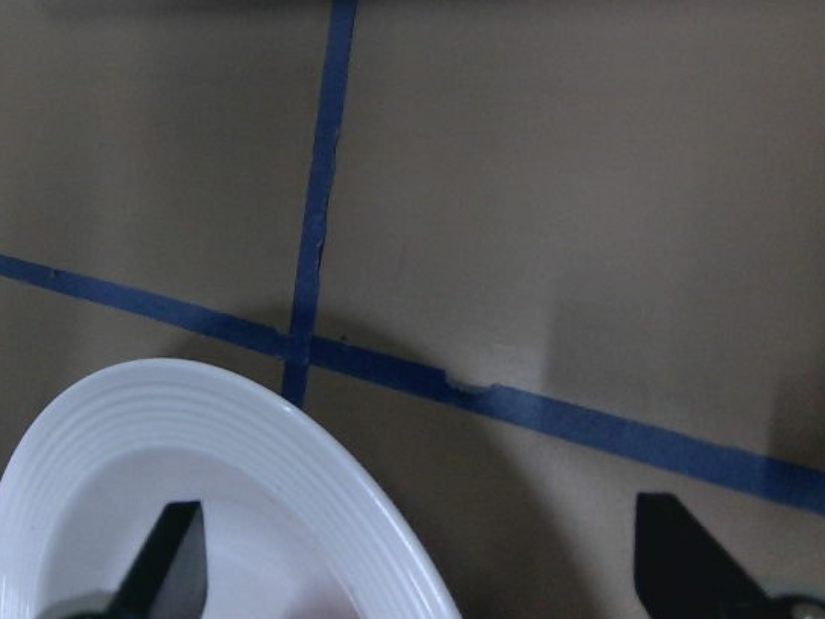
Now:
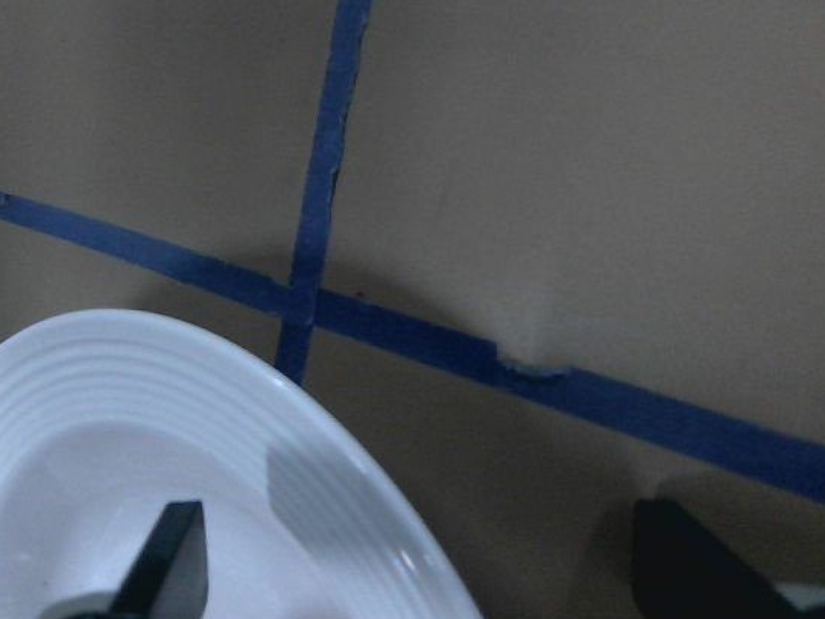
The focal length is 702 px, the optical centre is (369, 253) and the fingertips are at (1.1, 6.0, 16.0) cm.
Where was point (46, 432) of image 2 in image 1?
[102, 460]
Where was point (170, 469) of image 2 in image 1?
[205, 483]
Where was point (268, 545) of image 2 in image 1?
[283, 540]
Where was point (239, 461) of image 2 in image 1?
[257, 469]
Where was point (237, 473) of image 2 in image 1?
[257, 480]
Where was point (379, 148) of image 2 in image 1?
[352, 227]
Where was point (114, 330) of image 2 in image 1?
[153, 375]
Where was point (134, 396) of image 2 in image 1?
[173, 425]
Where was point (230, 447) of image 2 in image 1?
[249, 459]
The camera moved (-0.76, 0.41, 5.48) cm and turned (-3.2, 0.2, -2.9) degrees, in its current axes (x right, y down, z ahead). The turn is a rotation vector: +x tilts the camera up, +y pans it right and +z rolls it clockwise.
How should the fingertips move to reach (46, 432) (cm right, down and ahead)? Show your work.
Same point in image 1: (102, 460)
Lens distortion: small
With the camera's turn undone = (102, 460) rotated by (3.2, -0.2, 2.9) degrees = (94, 405)
Disparity in x = 94 − 46 = 48 px
Pixels from centre = 94 − 369 = -275 px
Depth = (focal length × move right − pixels from centre × move ahead) ÷ disparity = (702 × (-0.76) − (-275) × 5.48) ÷ 48 = (-533.52 − (-1507)) ÷ 48 = 973.48 ÷ 48 = 20.3 cm
Right of the camera = (x − centre x) × depth ÷ focal length = (46 − 369) × 20.3 ÷ 702 = -9.3 cm
Down from the camera = (y − centre y) × depth ÷ focal length = (432 − 253) × 20.3 ÷ 702 = 5.2 cm
Offset = (right, down, depth) − fingertips = (-9.3, 5.2, 20.3) − (1.1, 6.0, 16.0) = (-10.4, -0.8, 4.3) cm
Between the fingers? no
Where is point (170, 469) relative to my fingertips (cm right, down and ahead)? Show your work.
Same point in image 1: (205, 483)
Lens distortion: small
With the camera's turn undone = (205, 483) rotated by (3.2, -0.2, 2.9) degrees = (195, 432)
Disparity in y = 432 − 469 = -37 px
Pixels from centre = 432 − 253 = 179 px
Depth = (focal length × move down − pixels from centre × move ahead) ÷ disparity = (702 × 0.41 − 179 × 5.48) ÷ (-37) = (287.82 − 980.92) ÷ (-37) = -693.1 ÷ (-37) = 18.7 cm
Right of the camera = (x − centre x) × depth ÷ focal length = (170 − 369) × 18.7 ÷ 702 = -5.3 cm
Down from the camera = (y − centre y) × depth ÷ focal length = (469 − 253) × 18.7 ÷ 702 = 5.8 cm
Offset = (right, down, depth) − fingertips = (-5.3, 5.8, 18.7) − (1.1, 6.0, 16.0) = (-6.4, -0.2, 2.7) cm
Between the fingers? no
